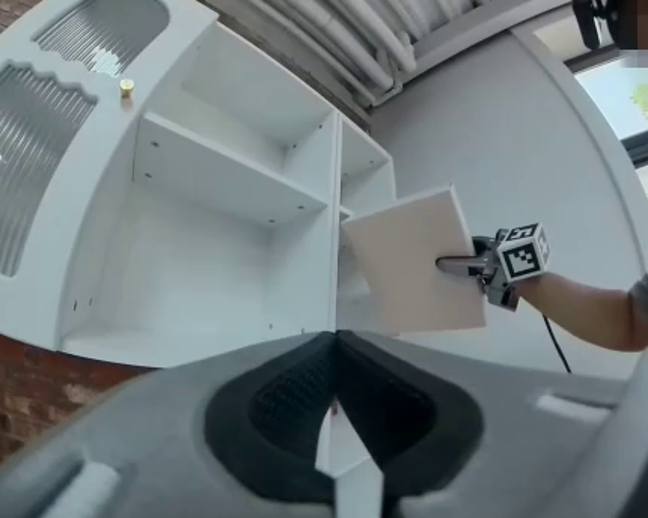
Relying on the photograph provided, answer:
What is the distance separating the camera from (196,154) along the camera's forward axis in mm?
331

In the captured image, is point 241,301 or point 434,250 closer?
point 434,250

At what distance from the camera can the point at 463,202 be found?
83.7 centimetres

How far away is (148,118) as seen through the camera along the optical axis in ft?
0.81

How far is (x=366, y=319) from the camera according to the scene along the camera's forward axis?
0.69 m

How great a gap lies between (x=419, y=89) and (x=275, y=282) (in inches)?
54.40

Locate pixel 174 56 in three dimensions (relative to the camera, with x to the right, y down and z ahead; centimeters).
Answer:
(-25.9, -32.4, 25.1)

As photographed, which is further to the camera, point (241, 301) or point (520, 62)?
point (520, 62)

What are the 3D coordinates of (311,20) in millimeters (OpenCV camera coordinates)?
(-74, -1023, 668)

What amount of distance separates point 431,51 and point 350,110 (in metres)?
0.61

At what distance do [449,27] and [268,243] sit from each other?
1564 millimetres

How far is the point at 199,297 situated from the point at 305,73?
46.21 inches

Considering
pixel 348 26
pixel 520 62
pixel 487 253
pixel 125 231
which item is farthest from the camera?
pixel 348 26

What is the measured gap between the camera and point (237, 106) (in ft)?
1.79

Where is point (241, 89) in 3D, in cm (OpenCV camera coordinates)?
(-22.9, -44.6, 49.3)

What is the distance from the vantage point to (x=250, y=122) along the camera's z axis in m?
0.61

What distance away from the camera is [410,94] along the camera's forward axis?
44.24 inches

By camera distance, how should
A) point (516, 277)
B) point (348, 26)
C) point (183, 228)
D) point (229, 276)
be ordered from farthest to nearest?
point (348, 26) > point (229, 276) > point (183, 228) > point (516, 277)

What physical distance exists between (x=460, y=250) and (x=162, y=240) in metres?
0.62

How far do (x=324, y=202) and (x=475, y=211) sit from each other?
68.8cm

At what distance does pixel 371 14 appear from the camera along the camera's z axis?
2.058 ft

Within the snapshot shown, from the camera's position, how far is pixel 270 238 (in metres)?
0.63

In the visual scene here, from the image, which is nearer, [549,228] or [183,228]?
[183,228]
